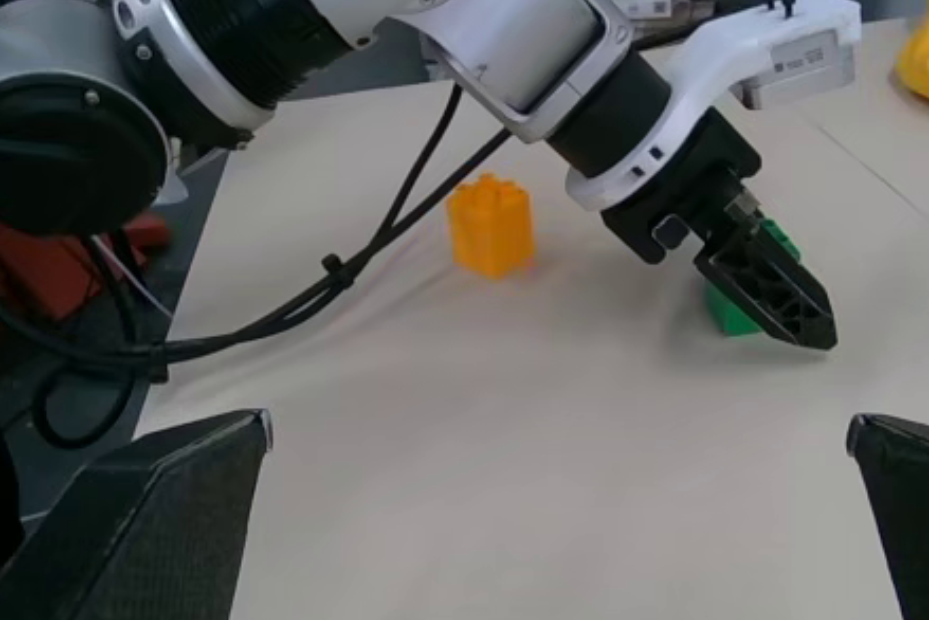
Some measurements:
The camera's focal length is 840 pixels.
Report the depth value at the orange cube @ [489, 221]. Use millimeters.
402 millimeters
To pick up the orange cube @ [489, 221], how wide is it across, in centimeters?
4.1 centimeters
